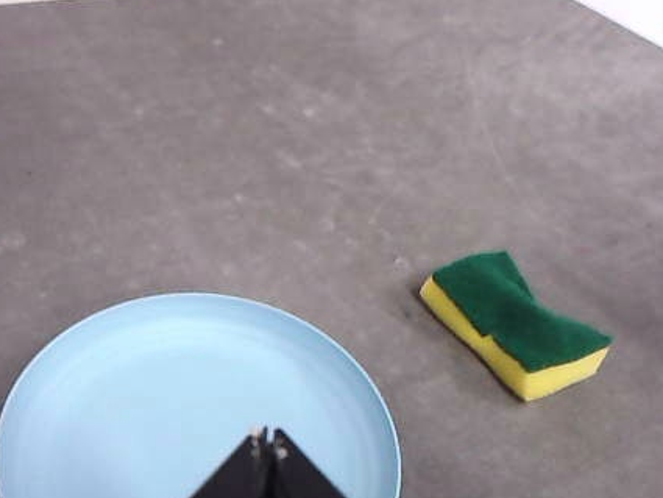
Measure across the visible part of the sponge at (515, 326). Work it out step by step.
Physical span ≈ 11.3 cm
Opposite edges: (443, 267), (580, 380)
Span in the image = √((580 - 443)² + (380 - 267)²) = 178 px
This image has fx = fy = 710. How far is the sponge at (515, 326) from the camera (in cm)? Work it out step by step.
Distance = focal length · physical span / span in the image = 710 · 11.3 / 178 = 45.1 cm
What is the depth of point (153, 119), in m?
0.623
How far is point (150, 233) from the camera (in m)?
0.512
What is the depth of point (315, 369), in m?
0.426
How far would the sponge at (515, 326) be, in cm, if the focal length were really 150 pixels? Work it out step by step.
Distance = focal length · physical span / span in the image = 150 · 11.3 / 178 = 9.5 cm
